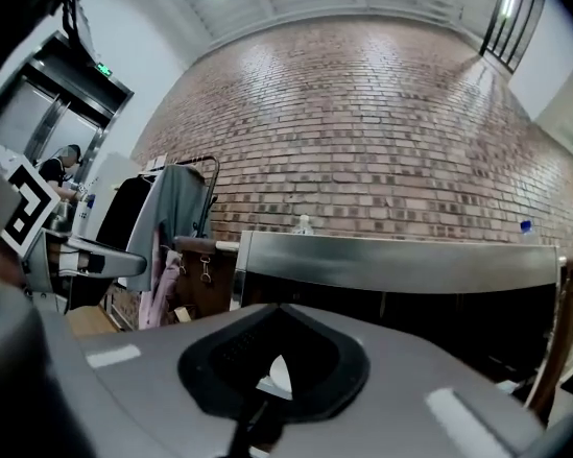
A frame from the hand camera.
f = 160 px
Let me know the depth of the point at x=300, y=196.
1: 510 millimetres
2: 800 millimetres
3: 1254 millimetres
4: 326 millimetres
2: 800 millimetres
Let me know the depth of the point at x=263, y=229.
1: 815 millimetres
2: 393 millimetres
1: 815 millimetres
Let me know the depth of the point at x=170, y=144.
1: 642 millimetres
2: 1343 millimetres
2: 1343 millimetres
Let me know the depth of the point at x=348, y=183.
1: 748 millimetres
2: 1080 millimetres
1: 748 millimetres
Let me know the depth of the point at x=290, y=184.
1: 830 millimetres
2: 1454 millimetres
1: 830 millimetres
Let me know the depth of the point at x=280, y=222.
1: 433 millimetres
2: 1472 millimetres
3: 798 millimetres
3: 798 millimetres
